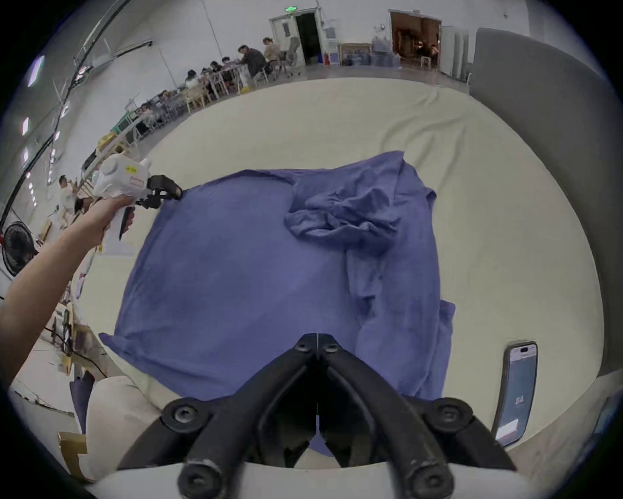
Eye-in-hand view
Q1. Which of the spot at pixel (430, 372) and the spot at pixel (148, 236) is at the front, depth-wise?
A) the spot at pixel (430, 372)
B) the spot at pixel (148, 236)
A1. A

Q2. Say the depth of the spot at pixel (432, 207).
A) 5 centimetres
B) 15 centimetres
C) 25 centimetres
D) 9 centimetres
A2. C

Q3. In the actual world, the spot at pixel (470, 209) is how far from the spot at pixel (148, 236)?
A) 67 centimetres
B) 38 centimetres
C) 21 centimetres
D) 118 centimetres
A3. A

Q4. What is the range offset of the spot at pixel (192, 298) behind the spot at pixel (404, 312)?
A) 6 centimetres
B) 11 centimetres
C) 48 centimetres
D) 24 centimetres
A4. A

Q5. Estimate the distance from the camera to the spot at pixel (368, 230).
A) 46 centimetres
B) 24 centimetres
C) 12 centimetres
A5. B

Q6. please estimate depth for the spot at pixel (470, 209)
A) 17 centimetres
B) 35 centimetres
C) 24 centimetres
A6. C

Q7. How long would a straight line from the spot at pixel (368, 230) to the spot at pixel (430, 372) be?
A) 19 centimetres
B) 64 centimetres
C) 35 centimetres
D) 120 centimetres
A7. A

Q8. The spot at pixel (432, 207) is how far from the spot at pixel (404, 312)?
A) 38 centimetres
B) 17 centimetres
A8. B

